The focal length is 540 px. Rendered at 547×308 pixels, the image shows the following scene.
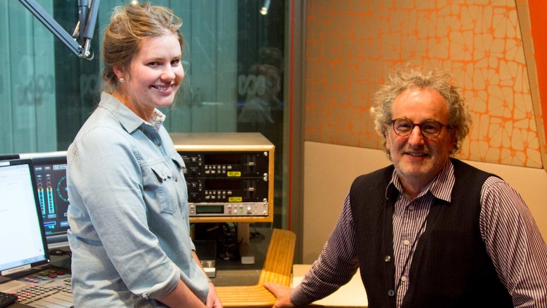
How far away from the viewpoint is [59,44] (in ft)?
9.56

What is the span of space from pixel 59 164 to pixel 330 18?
1.54 metres

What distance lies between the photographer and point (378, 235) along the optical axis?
1.52 m

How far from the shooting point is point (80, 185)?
122cm

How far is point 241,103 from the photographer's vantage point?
10.4 feet

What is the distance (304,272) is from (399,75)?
1034mm

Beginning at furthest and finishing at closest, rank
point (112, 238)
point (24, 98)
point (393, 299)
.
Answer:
point (24, 98)
point (393, 299)
point (112, 238)

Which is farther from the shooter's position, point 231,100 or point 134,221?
point 231,100

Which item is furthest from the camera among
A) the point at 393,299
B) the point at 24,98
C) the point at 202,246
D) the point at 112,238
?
the point at 24,98

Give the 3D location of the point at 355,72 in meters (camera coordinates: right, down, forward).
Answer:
(0.41, -0.40, 2.71)

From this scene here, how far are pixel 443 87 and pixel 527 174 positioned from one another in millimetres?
783

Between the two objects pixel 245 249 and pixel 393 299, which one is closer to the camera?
pixel 393 299

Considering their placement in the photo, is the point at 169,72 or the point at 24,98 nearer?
the point at 169,72

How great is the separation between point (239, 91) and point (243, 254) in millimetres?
1236

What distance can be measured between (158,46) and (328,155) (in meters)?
1.64

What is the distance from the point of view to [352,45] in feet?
8.87

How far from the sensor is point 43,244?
68.2 inches

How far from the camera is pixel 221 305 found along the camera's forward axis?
1603 mm

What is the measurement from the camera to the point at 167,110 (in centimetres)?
311

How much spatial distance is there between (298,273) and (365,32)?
1.20 meters

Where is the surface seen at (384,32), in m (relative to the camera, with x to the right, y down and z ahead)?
(0.52, -0.57, 2.56)

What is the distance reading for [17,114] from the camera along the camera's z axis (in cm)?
285

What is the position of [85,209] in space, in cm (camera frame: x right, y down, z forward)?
(-44, 13, 127)
